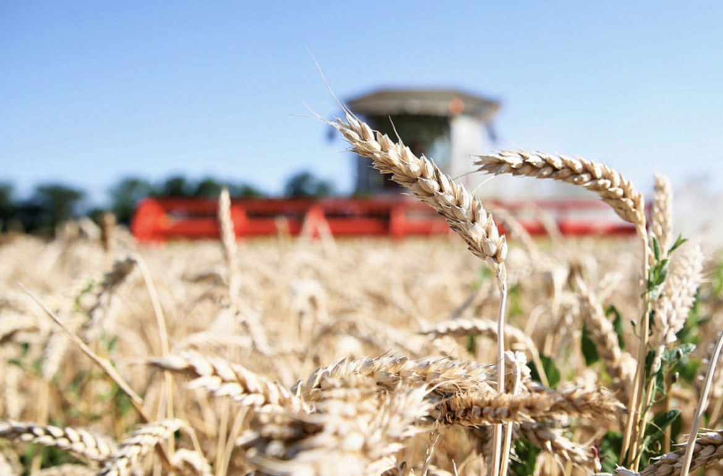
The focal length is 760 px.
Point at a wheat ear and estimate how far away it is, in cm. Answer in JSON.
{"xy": [571, 175], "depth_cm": 35.5}
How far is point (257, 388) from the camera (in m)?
0.268
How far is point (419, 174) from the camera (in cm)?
30.8
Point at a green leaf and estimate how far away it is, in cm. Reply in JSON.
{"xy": [659, 427], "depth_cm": 38.4}
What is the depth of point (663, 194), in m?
0.407
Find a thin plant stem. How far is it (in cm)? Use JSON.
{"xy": [640, 370], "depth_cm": 36.5}
